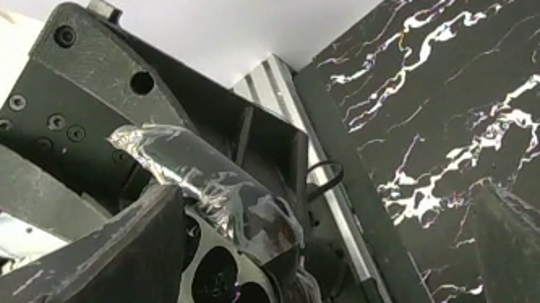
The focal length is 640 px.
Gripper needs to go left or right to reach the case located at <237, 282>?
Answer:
left
